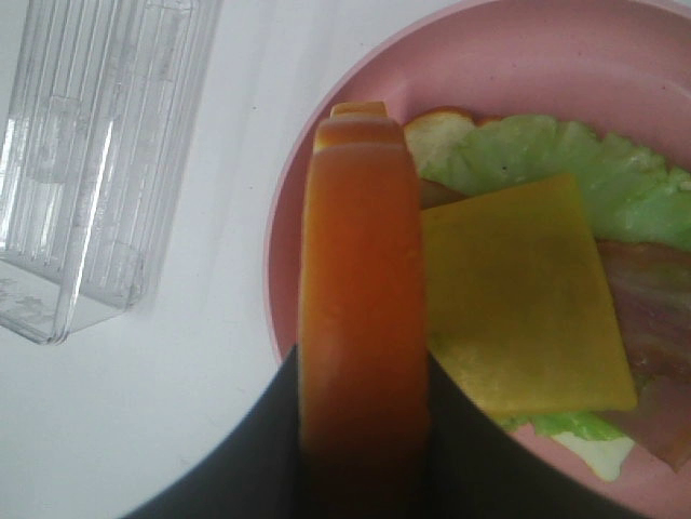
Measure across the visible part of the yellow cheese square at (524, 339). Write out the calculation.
True size ≈ 9.0 cm
Endpoints: (487, 194), (549, 435)
Apparent size = √((549 - 487)² + (435 - 194)²) = 249 px
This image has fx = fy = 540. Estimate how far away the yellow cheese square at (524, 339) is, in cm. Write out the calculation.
Depth = focal length × true size / apparent size = 540 × 9.0 / 249 = 19.5 cm
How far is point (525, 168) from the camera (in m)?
0.19
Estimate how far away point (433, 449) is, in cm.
7.7
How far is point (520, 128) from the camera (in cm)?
19.2
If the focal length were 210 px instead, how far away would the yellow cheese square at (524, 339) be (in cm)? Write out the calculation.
Depth = focal length × true size / apparent size = 210 × 9.0 / 249 = 7.6 cm
